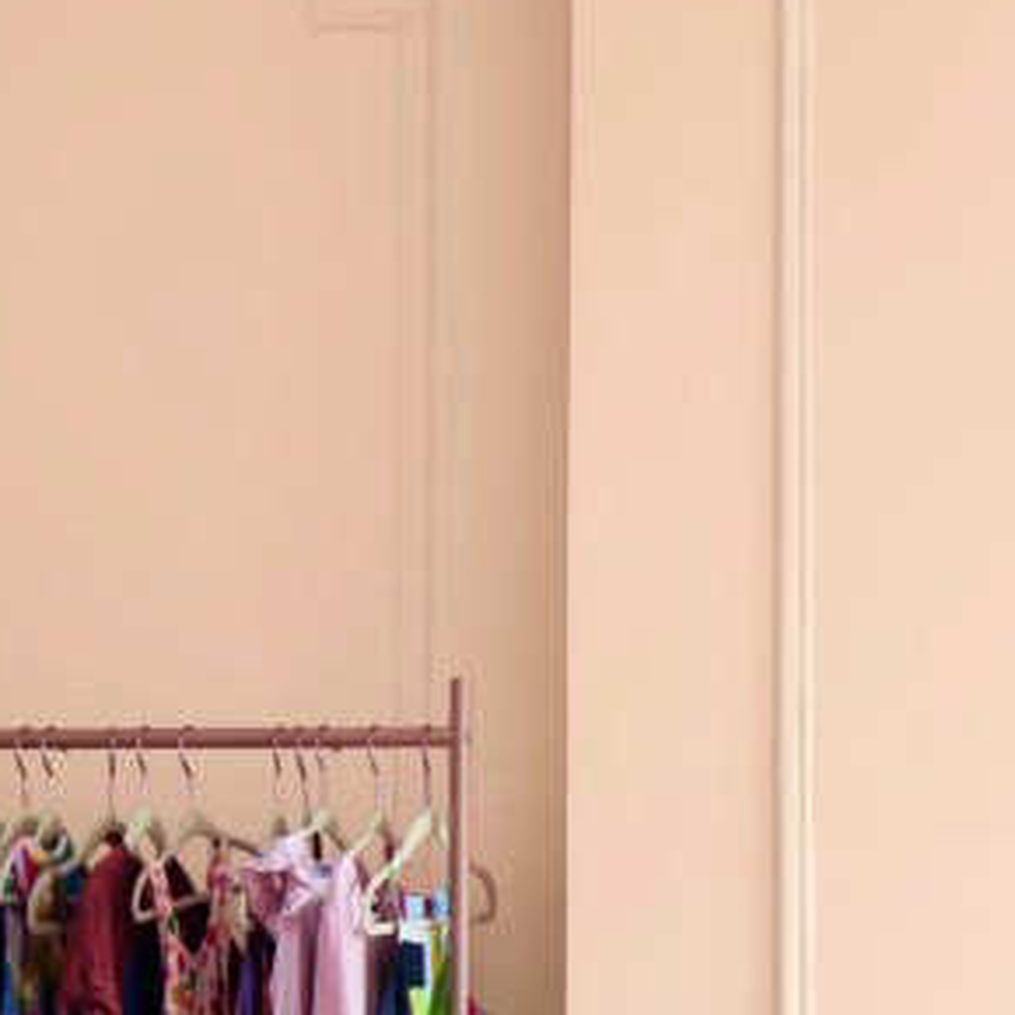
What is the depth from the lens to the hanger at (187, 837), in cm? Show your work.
Edge pixels: (183, 729), (218, 933)
True size across the line of sight ≈ 23.8 cm
Size in pixels = √((218 − 183)² + (933 − 729)²) = 207 px
Focal length ≈ 2620 px
Distance from the camera = focal length × true size ÷ size in pixels = 2620 × 23.8 ÷ 207 = 301.2 cm
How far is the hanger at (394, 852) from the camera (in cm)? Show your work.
Edge pixels: (424, 752), (375, 931)
True size across the line of sight ≈ 21.2 cm
Size in pixels = √((424 − 375)² + (931 − 752)²) = 186 px
Distance from the camera = focal length × true size ÷ size in pixels = 2620 × 21.2 ÷ 186 = 298.6 cm
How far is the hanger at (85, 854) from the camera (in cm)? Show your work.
Edge pixels: (53, 748), (38, 939)
True size across the line of sight ≈ 21.9 cm
Size in pixels = √((53 − 38)² + (939 − 748)²) = 192 px
Distance from the camera = focal length × true size ÷ size in pixels = 2620 × 21.9 ÷ 192 = 298.8 cm
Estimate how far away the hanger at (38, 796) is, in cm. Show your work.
Edge pixels: (45, 729), (43, 863)
True size across the line of sight ≈ 15.9 cm
Size in pixels = √((45 − 43)² + (863 − 729)²) = 134 px
Distance from the camera = focal length × true size ÷ size in pixels = 2620 × 15.9 ÷ 134 = 310.9 cm
